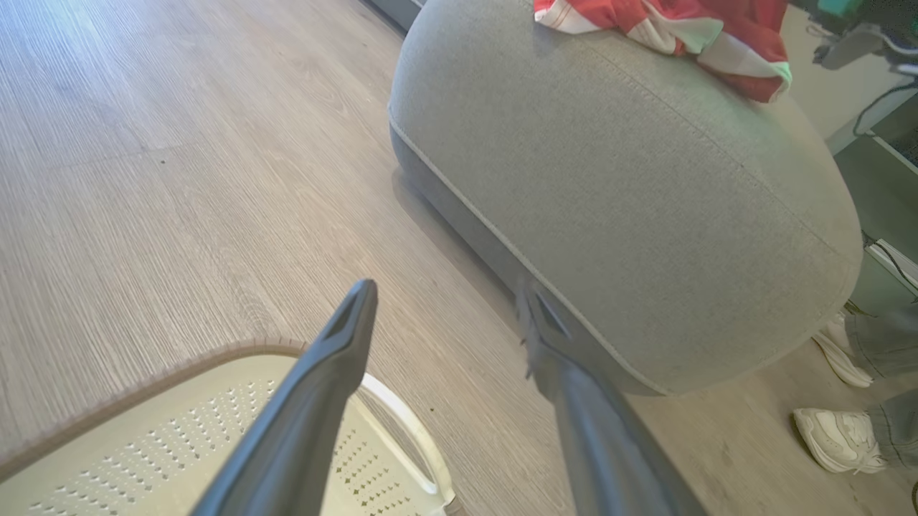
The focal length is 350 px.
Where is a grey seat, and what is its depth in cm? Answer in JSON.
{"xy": [624, 208], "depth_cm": 35.0}
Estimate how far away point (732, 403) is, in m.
0.635
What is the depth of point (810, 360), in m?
0.868
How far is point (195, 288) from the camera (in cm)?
38.5
